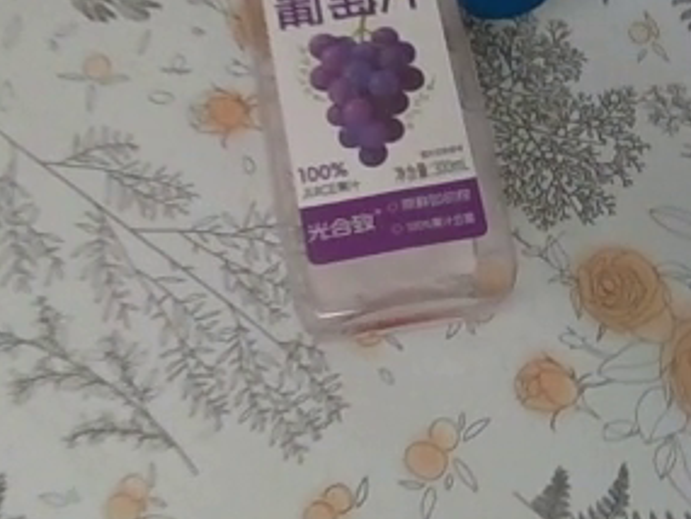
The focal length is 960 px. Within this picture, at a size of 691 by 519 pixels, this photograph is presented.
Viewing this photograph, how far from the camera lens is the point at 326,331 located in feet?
1.010

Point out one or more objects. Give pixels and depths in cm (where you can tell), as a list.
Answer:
- clear grape-label plastic bottle (379, 151)
- smooth printed table cover (81, 357): 30.7 cm
- floral table (8, 381): 30.5 cm

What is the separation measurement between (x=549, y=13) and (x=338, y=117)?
9.9 cm

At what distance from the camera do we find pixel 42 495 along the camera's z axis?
0.975 ft

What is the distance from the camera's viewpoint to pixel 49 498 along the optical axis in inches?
11.69

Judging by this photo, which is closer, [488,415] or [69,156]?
[488,415]

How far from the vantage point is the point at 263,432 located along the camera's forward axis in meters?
0.301

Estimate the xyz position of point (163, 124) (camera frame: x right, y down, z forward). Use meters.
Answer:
(-0.063, -0.046, 0.325)

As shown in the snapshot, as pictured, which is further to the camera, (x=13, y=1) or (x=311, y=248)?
(x=13, y=1)

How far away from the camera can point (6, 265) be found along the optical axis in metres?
0.314

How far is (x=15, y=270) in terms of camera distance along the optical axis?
0.314 metres

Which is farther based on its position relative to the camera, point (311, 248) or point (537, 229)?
point (537, 229)

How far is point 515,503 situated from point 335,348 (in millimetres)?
72

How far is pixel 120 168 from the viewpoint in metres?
0.321

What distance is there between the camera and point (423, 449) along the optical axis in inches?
11.79

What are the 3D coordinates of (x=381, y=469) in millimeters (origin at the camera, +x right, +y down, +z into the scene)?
(11, 65, 298)

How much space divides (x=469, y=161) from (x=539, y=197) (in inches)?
1.97

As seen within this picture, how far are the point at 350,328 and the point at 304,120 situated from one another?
6.5cm
